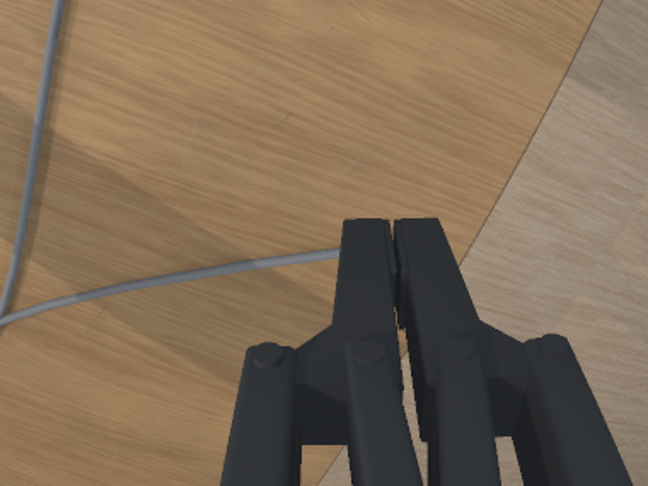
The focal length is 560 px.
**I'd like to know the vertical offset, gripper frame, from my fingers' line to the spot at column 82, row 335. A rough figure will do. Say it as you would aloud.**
Ten centimetres down

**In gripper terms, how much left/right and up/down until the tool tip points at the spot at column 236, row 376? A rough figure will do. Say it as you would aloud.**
Six centimetres left, then twelve centimetres down

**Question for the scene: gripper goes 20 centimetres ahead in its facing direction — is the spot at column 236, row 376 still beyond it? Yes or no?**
No

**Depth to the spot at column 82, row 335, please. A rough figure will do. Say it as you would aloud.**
Twenty-three centimetres

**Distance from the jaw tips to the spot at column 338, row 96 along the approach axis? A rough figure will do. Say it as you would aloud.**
Eight centimetres

